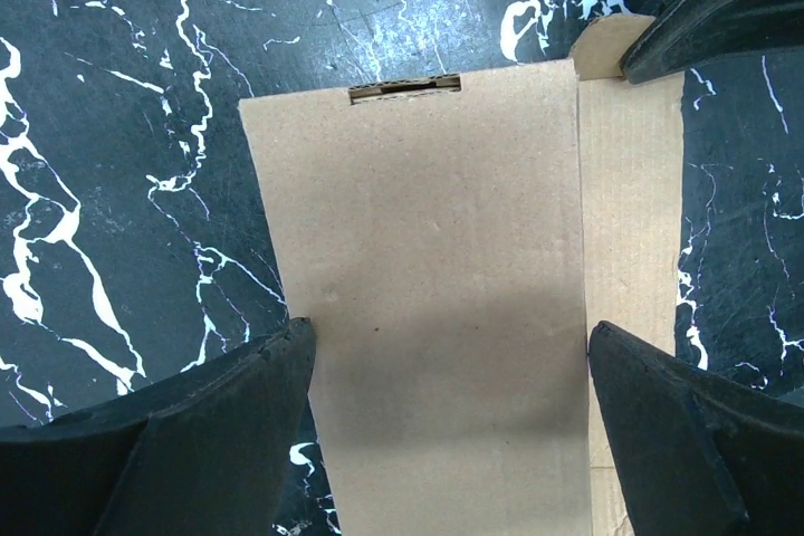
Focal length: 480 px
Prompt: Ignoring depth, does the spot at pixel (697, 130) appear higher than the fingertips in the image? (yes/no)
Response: Yes

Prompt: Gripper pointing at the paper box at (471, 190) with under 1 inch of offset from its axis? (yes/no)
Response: No

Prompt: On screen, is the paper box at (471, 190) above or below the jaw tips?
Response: Above

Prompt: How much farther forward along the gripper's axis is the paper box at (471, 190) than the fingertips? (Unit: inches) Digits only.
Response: 0.8

